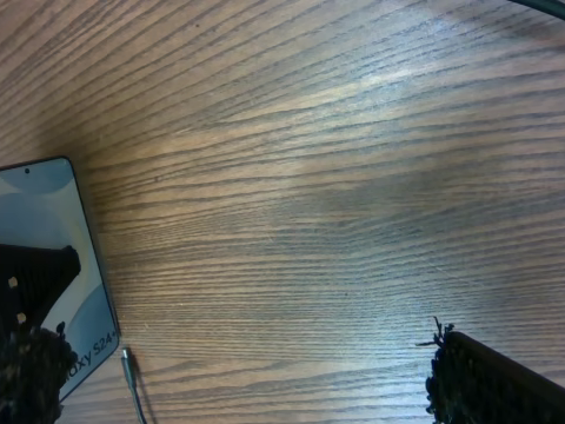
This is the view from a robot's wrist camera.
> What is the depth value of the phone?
22.9cm.
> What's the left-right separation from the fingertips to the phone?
Left: 14.0cm.
